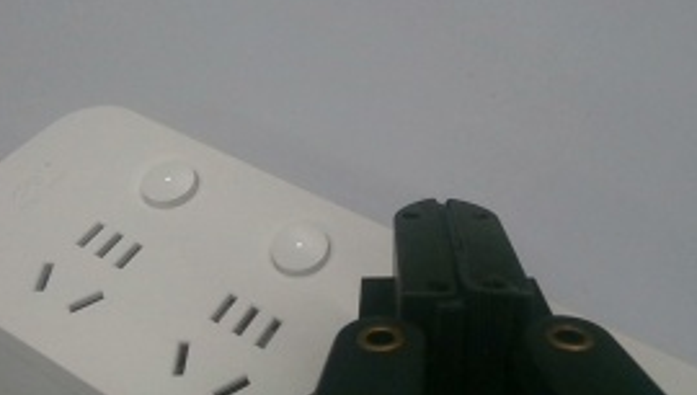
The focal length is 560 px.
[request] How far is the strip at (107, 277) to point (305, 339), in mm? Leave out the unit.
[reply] 50
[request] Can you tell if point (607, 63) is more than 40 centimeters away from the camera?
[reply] No
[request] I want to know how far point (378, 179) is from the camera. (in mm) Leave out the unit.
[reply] 194
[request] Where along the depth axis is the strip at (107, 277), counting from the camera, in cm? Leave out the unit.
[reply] 13.4
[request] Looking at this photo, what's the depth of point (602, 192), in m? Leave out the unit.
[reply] 0.189
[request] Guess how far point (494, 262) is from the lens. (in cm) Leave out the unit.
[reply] 8.1
